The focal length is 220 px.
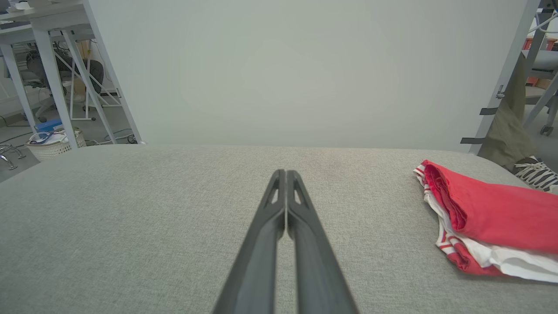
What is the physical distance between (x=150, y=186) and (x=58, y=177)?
9.45 inches

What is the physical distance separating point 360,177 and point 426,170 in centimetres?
9.5

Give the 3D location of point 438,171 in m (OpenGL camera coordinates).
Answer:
(0.219, -0.019, -0.286)

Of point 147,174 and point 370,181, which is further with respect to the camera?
point 147,174

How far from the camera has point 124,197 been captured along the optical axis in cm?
34.4

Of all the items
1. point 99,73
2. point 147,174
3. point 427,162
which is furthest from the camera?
point 99,73

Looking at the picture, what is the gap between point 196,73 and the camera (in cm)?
68.0

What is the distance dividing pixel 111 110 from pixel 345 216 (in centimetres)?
292.1

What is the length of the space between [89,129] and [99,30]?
5.478 feet

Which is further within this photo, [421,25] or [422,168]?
[421,25]

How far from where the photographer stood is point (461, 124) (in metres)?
0.615

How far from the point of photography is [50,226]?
300mm

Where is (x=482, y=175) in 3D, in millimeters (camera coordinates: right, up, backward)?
(358, -33, -362)

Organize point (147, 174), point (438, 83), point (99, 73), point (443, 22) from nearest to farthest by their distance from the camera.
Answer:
point (147, 174) → point (443, 22) → point (438, 83) → point (99, 73)

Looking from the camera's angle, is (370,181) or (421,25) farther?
(421,25)

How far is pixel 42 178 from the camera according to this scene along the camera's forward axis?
428 millimetres

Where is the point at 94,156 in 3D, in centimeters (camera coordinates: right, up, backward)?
(-43.9, 0.2, -50.2)

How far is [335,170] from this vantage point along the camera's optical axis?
38.5 cm

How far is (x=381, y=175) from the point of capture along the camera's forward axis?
1.198 ft

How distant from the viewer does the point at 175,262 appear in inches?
9.48

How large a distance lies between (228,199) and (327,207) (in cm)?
14.6

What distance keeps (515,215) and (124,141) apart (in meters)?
1.894

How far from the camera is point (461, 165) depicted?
395 millimetres
